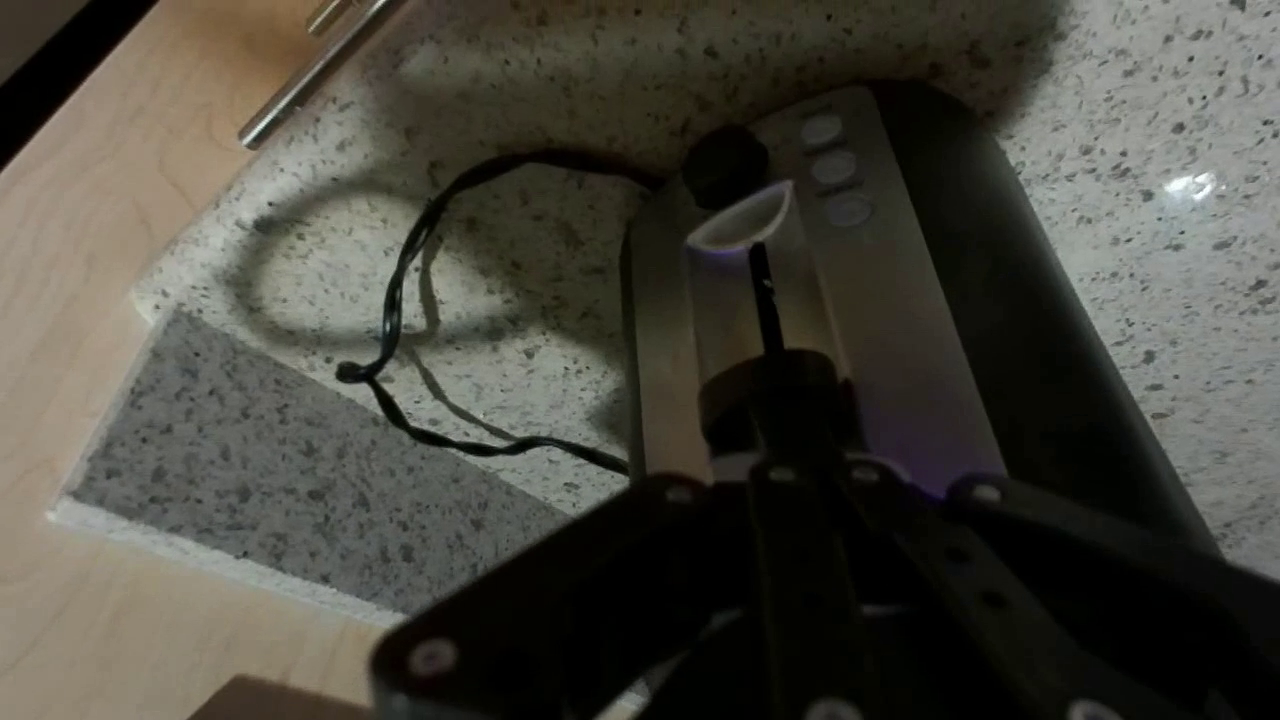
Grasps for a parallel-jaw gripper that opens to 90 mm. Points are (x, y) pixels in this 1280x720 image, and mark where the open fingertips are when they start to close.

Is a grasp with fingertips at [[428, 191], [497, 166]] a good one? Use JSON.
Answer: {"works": false, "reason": "too_narrow"}

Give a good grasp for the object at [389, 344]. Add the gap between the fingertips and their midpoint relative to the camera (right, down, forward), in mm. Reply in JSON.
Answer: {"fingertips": [[439, 147], [483, 208]], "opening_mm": 31, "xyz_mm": [-72, -71, 286]}

